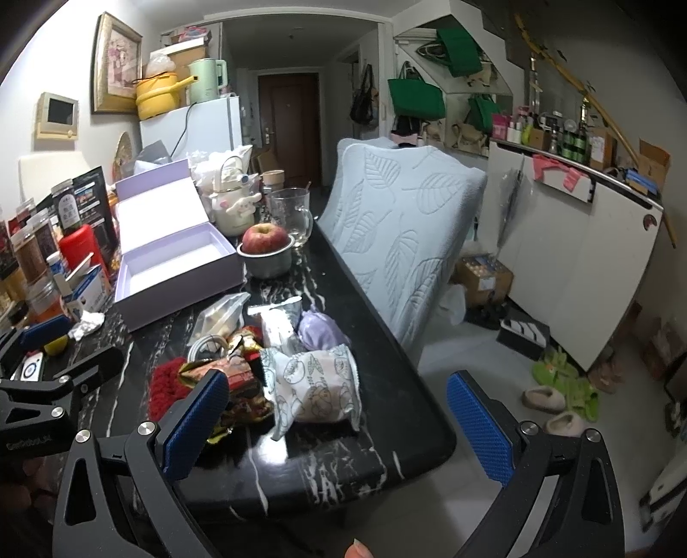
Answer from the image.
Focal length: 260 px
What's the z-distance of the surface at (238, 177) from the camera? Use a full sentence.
The estimated depth of the surface at (238, 177) from the camera is 525 millimeters.
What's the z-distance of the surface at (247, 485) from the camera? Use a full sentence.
The estimated depth of the surface at (247, 485) from the camera is 171 millimeters.
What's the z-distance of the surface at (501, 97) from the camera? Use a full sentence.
The estimated depth of the surface at (501, 97) from the camera is 1345 millimeters.
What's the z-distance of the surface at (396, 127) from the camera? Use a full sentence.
The estimated depth of the surface at (396, 127) from the camera is 1718 millimeters.
